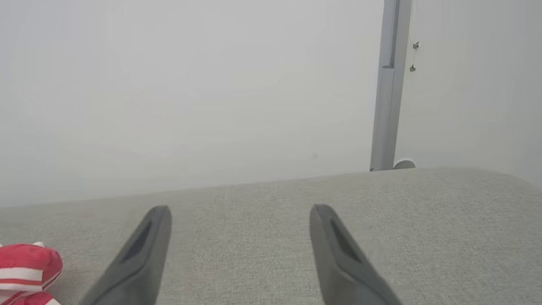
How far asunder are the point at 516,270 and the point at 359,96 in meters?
0.37

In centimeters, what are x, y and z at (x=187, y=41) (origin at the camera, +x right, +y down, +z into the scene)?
(-13.3, -17.7, 53.8)

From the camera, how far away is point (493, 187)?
1.432ft

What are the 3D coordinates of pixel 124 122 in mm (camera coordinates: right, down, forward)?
(-255, -51, 573)

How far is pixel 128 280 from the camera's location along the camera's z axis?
7.5 centimetres

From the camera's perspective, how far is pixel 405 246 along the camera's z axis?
0.33 metres

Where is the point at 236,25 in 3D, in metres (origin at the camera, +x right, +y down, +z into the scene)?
(-0.055, -0.199, 0.540)

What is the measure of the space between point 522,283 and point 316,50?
16.22 inches

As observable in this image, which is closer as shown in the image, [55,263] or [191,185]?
[55,263]

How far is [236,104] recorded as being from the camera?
1.931 feet

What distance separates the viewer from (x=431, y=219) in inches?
14.62

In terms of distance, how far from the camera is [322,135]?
63.2 cm

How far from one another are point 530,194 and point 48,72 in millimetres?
693

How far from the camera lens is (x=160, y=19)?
1.702 feet

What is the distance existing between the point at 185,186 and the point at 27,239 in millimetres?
301

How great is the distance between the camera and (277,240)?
34.1 centimetres

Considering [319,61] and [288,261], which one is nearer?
[288,261]

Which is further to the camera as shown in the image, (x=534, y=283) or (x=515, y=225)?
(x=515, y=225)

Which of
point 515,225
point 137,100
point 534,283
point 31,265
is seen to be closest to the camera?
point 31,265

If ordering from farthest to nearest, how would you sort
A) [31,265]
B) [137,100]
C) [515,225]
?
[137,100] → [515,225] → [31,265]

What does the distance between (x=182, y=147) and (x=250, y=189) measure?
22.0 centimetres

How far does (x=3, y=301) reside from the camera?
22.0 cm

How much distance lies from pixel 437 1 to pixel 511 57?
0.18 metres
